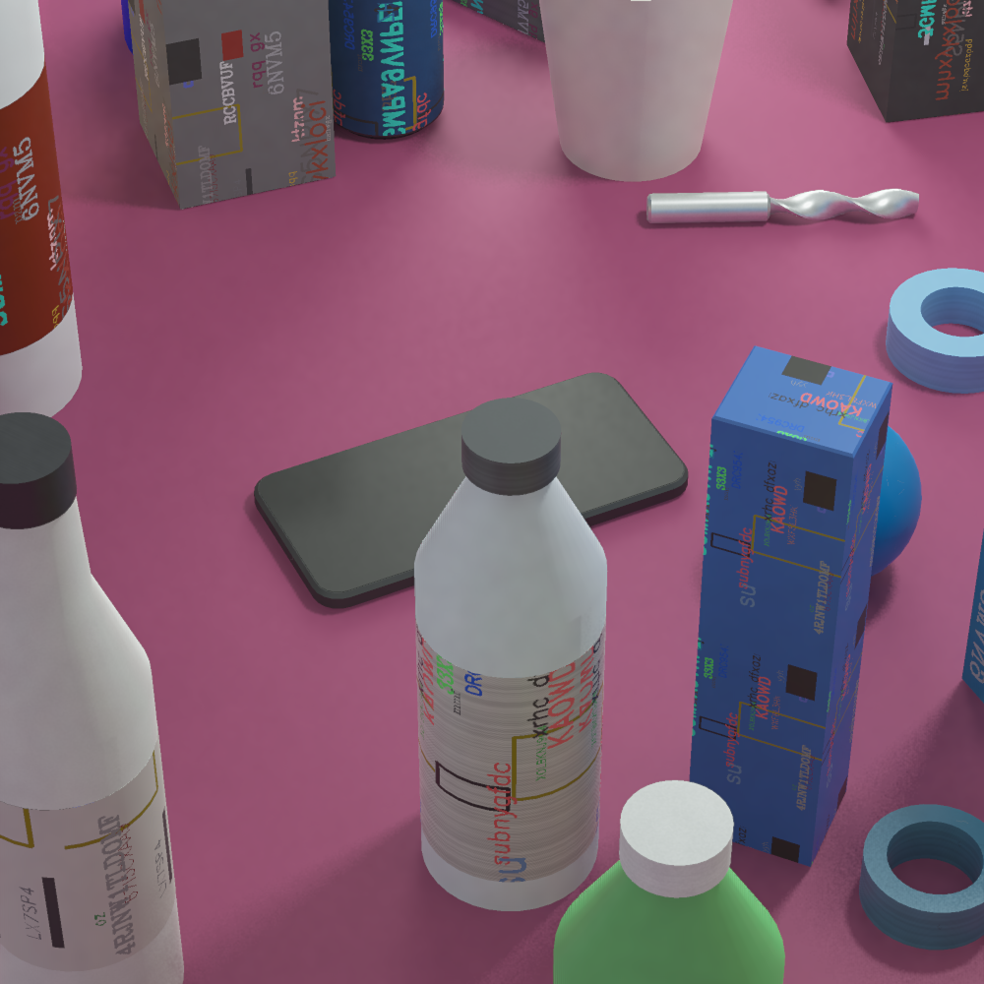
From where the picture was taken, the box located at (786, 594) is about 0.95 meters away.
As the crow flies, point (217, 316) to the bottle located at (510, 670) is 0.36 meters.
The extra depth of point (946, 402) over the bottle located at (510, 670) is 0.27 meters.
